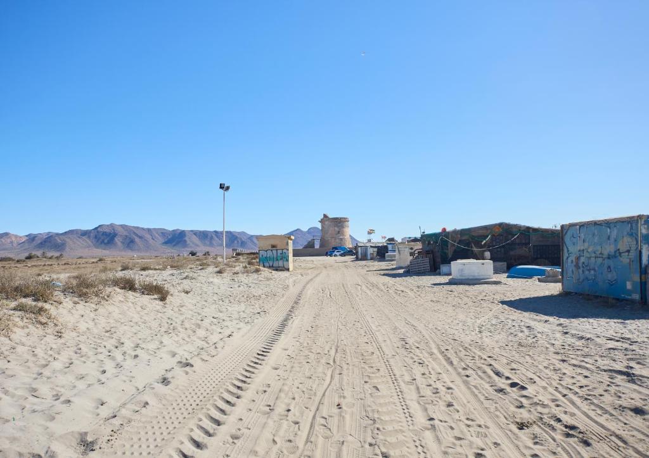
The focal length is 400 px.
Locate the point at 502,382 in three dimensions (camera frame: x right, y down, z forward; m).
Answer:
(2.34, 2.02, 5.21)

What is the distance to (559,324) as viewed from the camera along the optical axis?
8719 mm

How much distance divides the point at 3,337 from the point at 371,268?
29.4m

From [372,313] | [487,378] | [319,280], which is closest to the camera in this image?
[487,378]

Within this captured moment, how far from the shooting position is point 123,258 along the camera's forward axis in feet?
211

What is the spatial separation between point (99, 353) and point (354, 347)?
425 cm

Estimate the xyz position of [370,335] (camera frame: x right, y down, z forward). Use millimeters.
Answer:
(947, 2194, 8195)

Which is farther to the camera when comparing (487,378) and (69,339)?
(69,339)

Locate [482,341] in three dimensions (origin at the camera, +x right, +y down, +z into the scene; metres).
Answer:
(2.96, 2.11, 7.45)

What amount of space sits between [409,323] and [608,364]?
4.27 m

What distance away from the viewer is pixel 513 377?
5379mm

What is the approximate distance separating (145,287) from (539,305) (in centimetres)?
1130

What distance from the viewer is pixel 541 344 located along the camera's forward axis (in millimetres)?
7035

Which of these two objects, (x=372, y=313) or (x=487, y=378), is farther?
(x=372, y=313)

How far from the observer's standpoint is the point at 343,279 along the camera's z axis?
2317 cm

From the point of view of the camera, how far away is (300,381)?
214 inches

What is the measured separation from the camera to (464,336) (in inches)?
314

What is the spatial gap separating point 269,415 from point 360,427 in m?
1.03

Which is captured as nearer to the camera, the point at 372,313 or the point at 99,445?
the point at 99,445

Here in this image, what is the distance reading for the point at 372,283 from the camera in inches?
791

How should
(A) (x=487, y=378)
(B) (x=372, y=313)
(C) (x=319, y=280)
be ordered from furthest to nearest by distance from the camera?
(C) (x=319, y=280), (B) (x=372, y=313), (A) (x=487, y=378)

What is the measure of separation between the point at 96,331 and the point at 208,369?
9.79 ft

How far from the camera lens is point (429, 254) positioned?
88.2 feet
